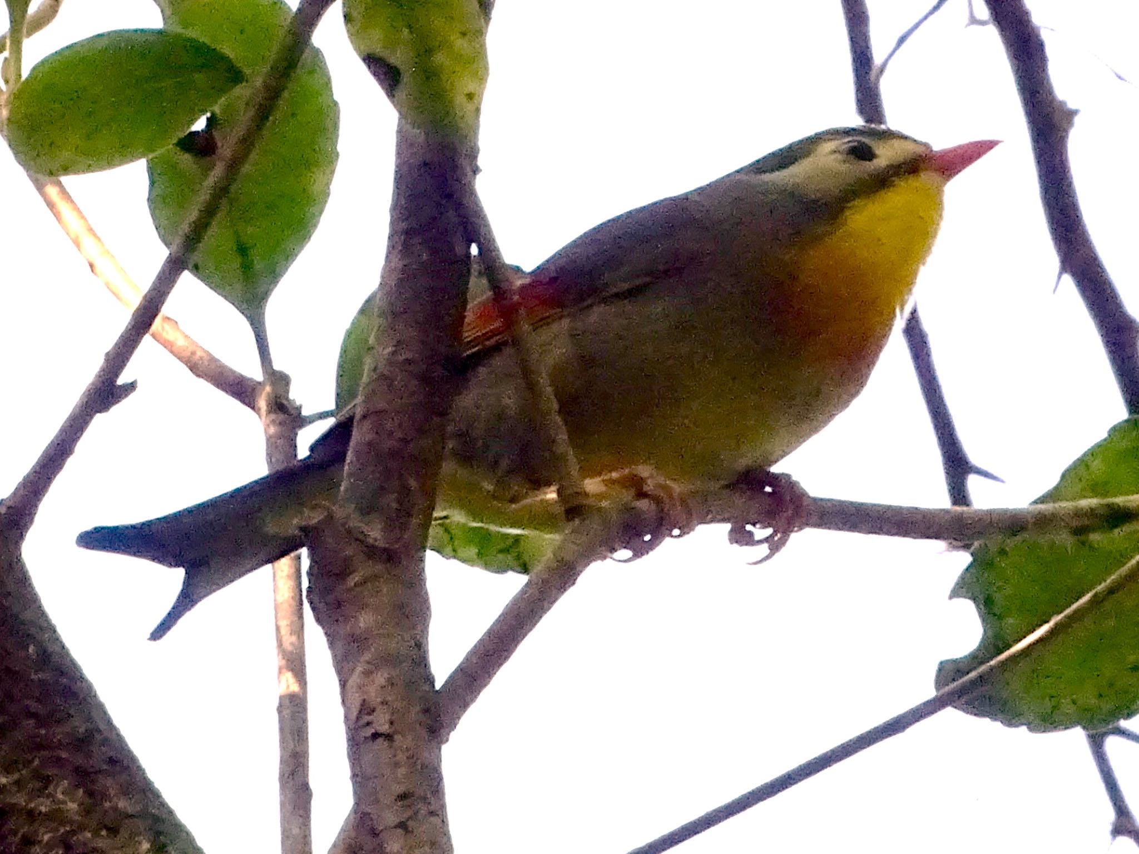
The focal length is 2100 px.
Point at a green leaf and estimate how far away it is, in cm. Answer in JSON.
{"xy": [115, 100], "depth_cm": 26.3}
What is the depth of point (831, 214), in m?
0.39
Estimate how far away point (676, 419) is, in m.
0.35
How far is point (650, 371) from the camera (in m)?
0.36
